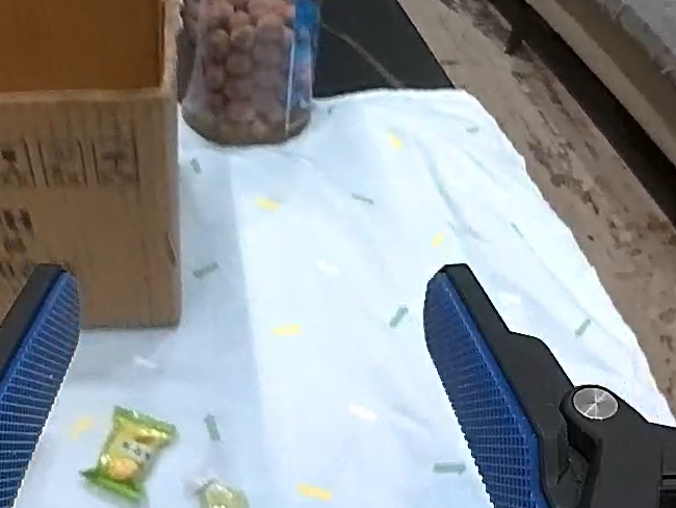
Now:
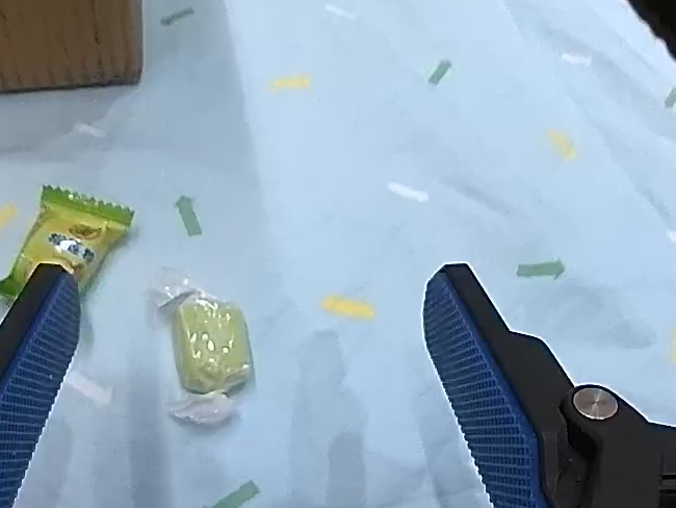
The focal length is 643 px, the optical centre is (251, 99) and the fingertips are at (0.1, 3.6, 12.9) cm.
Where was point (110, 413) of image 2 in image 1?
out of view
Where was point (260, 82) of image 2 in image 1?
[266, 328]
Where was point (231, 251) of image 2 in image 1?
[240, 452]
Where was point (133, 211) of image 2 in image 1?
[175, 425]
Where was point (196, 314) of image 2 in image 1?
[216, 495]
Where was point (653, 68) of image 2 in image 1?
[576, 298]
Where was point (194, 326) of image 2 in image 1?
[215, 501]
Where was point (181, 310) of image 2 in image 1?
[207, 492]
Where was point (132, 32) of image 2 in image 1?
[175, 299]
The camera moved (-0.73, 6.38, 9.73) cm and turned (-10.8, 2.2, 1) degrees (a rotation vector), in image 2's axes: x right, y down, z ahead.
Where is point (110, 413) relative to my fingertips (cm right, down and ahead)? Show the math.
Same point in image 1: out of view, so can't triangulate
Depth by eye ≈ 14.9 cm
Right of the camera ≈ -3.6 cm
Down from the camera ≈ 8.1 cm
From the fingertips = (right, down, depth) - fingertips = (-3.6, 8.1, 14.9) - (0.1, 3.6, 12.9) = (-3.7, 4.5, 2.0) cm
Between the fingers? no
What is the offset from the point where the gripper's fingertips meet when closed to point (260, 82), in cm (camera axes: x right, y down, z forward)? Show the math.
Same point in image 1: (266, 328)
Lens distortion: too large to triangulate
Depth by eye ≈ 24.0 cm
Right of the camera = (x - centre x) × depth / focal length = (260 - 251) × 24.0 / 643 = 0.3 cm
Down from the camera = (y - centre y) × depth / focal length = (82 - 99) × 24.0 / 643 = -0.6 cm
From the fingertips = (right, down, depth) - fingertips = (0.3, -0.6, 24.0) - (0.1, 3.6, 12.9) = (0.2, -4.2, 11.1) cm
Between the fingers? no
